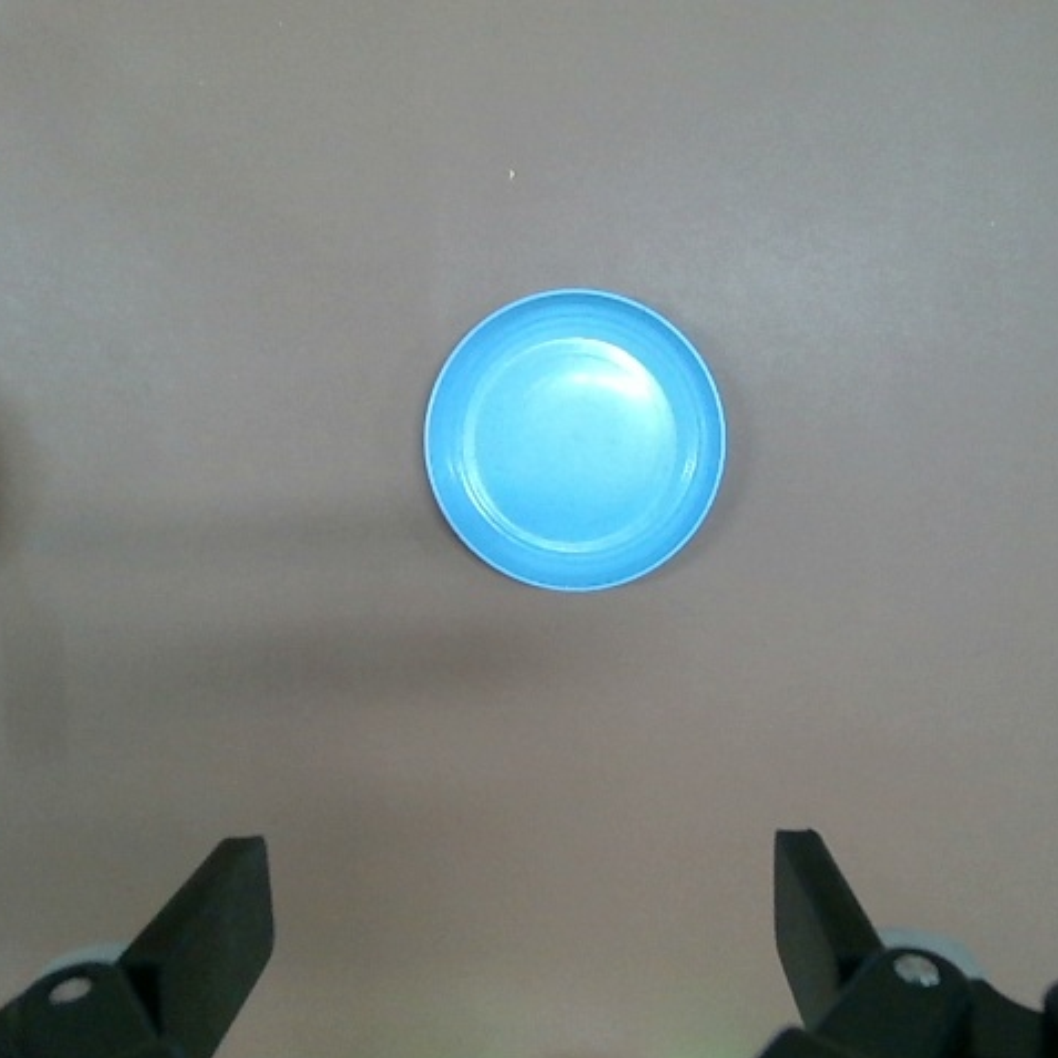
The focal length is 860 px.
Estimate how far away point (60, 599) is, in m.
0.611
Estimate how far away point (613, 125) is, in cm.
54.0
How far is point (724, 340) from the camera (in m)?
0.562
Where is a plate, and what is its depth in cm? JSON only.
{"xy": [577, 426], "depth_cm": 56.9}
